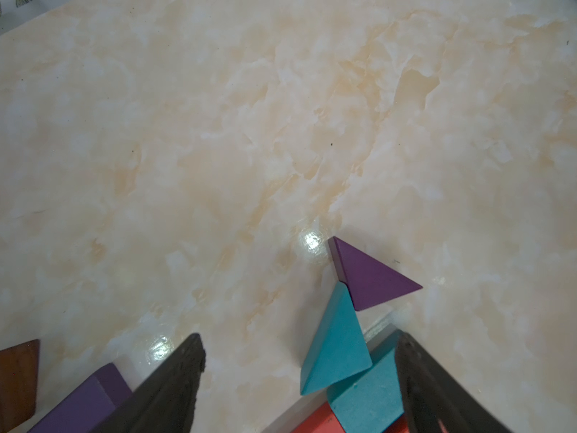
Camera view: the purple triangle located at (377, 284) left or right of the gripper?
right

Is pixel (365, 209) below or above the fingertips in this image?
Above

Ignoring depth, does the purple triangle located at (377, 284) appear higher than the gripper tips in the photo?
Yes

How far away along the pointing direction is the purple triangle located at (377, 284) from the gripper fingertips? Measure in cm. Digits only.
4.3

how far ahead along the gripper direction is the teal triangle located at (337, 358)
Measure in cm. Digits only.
2.0

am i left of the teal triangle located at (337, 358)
Yes

